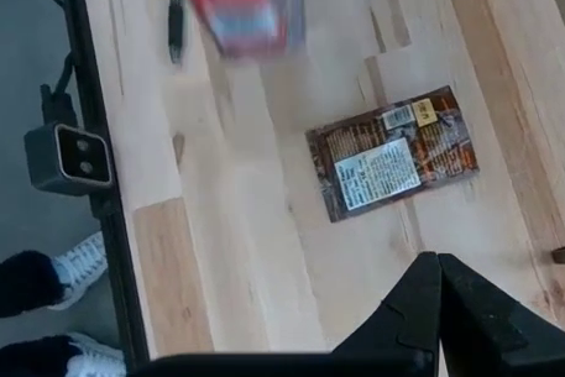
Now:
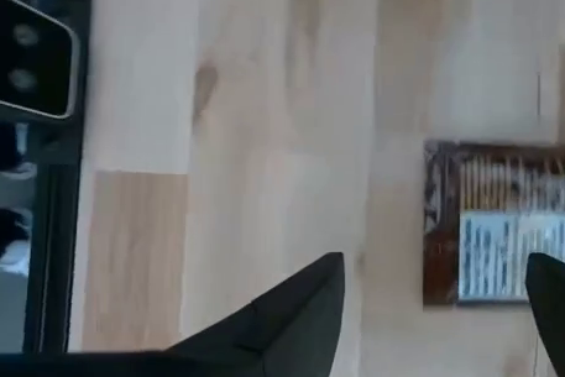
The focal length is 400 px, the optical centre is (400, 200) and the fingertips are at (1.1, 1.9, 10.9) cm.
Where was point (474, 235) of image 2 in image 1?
[345, 172]
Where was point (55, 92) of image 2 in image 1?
[101, 170]
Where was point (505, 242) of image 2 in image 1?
[362, 170]
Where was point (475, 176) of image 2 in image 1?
[336, 141]
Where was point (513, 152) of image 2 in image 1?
[352, 122]
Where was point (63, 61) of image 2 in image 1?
[102, 154]
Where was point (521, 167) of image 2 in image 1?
[358, 128]
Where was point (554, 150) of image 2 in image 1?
[374, 113]
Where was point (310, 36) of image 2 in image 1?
[229, 98]
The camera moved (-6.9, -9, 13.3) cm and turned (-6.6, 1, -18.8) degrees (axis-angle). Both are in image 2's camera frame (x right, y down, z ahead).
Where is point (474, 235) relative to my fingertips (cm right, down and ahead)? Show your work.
Same point in image 1: (345, 172)
Lens distortion: small
With the camera's turn undone = (345, 172) rotated by (6.6, -1, 18.8) degrees = (357, 108)
Disparity in y = 108 − 235 = -127 px
Pixels from centre = 108 − 200 = -92 px
Depth = (focal length × move down − pixels from centre × move ahead) / disparity = (400 × (-9) − (-92) × 13.3) / (-127) = (-3600 − (-1223.6)) / (-127) = -2376.4 / (-127) = 18.7 cm
Right of the camera = (x − centre x) × depth / focal length = (474 − 400) × 18.7 / 400 = 3.5 cm
Down from the camera = (y − centre y) × depth / focal length = (235 − 200) × 18.7 / 400 = 1.6 cm
Offset = (right, down, depth) − fingertips = (3.5, 1.6, 18.7) − (1.1, 1.9, 10.9) = (2.4, -0.3, 7.8) cm
Between the fingers? no
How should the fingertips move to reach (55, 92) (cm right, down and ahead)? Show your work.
Same point in image 1: (101, 170)
Lens distortion: small
With the camera's turn undone = (101, 170) rotated by (6.6, -1, 18.8) degrees = (115, 22)
Disparity in y = 22 − 92 = -70 px
Pixels from centre = 22 − 200 = -178 px
Depth = (focal length × move down − pixels from centre × move ahead) / disparity = (400 × (-9) − (-178) × 13.3) / (-70) = (-3600 − (-2367.4)) / (-70) = -1232.6 / (-70) = 17.6 cm
Right of the camera ≈ -15.4 cm
Down from the camera ≈ -4.9 cm
Offset = (right, down, depth) − fingertips = (-15.4, -4.9, 17.6) − (1.1, 1.9, 10.9) = (-16.5, -6.8, 6.7) cm
Between the fingers? no
